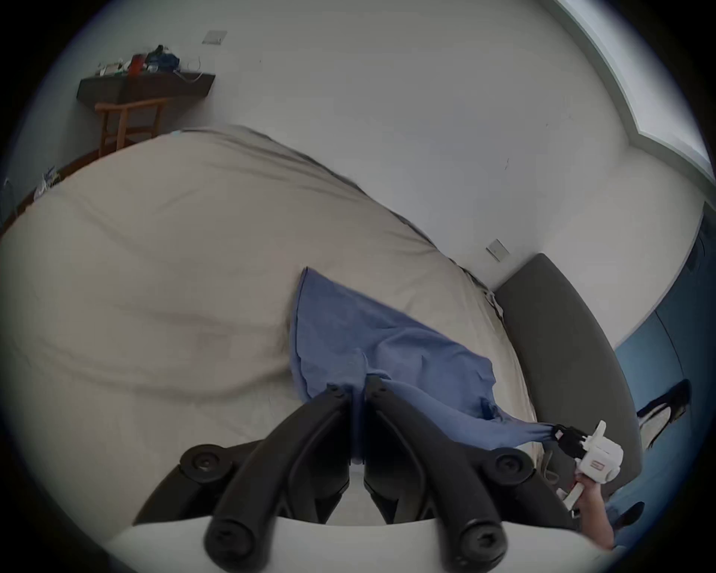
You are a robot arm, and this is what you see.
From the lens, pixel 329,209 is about 27.2in away.
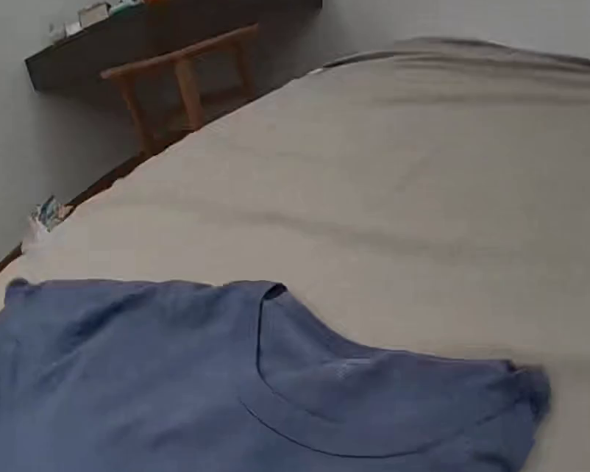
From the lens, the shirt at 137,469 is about 8.0in away.
